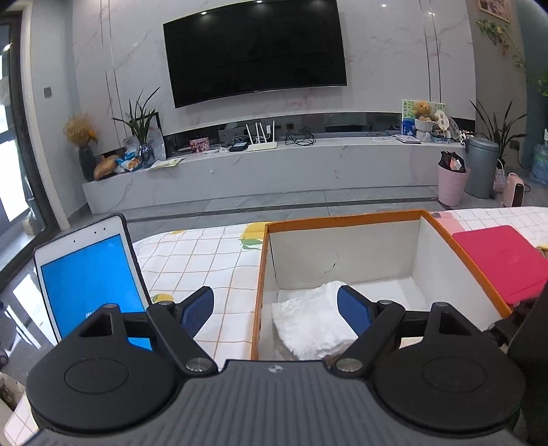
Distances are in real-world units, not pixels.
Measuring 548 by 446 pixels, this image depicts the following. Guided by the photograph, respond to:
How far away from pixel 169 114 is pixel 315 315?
1.886m

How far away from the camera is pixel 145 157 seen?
5.515ft

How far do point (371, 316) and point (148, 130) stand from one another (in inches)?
80.35

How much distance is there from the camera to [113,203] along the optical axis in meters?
1.782

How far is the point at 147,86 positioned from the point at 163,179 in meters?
0.756

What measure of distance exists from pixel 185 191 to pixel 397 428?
181.4cm

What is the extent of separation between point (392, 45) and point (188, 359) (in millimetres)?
1985

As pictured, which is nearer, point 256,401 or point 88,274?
point 256,401

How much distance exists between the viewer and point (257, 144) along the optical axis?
166.6 centimetres

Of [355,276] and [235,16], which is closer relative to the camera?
[355,276]

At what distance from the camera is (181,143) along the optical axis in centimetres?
180.5

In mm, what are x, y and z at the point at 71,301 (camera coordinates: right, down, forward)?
(-229, 80, 213)

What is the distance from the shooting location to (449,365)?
0.050m

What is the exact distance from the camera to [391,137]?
63.02 inches

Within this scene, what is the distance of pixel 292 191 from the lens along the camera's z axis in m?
1.656

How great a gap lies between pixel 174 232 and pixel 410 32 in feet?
6.404

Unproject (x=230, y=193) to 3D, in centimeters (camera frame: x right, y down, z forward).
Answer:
(-30.0, -24.0, 169.0)

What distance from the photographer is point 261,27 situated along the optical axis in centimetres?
125.4

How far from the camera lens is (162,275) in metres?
0.414

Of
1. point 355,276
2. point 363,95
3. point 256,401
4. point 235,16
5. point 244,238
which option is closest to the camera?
point 256,401

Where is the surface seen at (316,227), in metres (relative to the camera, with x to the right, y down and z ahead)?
(0.050, -0.002, 0.317)

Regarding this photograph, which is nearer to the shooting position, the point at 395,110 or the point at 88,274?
the point at 88,274

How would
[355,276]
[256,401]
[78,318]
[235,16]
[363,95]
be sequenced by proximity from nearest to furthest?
1. [256,401]
2. [78,318]
3. [355,276]
4. [235,16]
5. [363,95]
